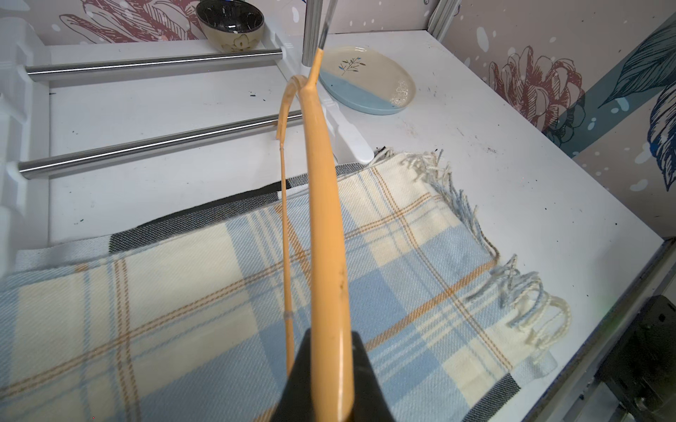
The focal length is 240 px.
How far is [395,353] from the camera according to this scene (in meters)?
0.228

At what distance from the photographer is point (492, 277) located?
26.8cm

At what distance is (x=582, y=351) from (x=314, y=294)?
41.5 centimetres

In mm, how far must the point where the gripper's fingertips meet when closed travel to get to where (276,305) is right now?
149

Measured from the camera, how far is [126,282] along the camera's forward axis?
210 mm

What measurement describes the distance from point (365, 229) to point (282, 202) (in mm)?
105

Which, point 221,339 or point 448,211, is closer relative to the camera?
point 221,339

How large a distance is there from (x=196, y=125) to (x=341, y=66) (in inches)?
12.26

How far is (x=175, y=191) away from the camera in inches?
11.47

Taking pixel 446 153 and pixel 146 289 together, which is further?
pixel 446 153

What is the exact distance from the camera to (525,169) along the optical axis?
456mm

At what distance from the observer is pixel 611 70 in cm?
47.2

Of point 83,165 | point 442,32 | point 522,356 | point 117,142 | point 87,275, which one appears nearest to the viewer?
point 87,275

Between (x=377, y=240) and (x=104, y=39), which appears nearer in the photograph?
(x=377, y=240)

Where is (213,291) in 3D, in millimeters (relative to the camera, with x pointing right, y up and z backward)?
(-113, -75, -222)

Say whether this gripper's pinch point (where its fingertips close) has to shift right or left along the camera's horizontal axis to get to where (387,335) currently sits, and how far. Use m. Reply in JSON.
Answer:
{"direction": "right", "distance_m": 0.053}

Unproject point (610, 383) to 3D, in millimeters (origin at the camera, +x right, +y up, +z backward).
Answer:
(322, -193, -274)

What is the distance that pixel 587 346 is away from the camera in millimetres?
298

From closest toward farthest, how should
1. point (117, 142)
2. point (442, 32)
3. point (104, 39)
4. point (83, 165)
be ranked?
1. point (83, 165)
2. point (117, 142)
3. point (104, 39)
4. point (442, 32)

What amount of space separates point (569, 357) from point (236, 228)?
0.420 m

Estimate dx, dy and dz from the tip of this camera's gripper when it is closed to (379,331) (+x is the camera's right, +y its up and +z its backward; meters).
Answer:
(0.045, -0.066, -0.139)

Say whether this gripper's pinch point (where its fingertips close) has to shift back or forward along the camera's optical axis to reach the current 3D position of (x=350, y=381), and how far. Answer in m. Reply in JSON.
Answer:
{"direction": "back", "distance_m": 0.037}

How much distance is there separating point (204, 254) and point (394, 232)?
0.691ft

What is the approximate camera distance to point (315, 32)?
1.114ft

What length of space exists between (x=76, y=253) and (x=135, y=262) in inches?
2.44

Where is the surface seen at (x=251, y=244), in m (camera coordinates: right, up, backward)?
(-0.087, -0.038, -0.250)

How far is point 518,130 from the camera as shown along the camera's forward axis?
1.723 ft
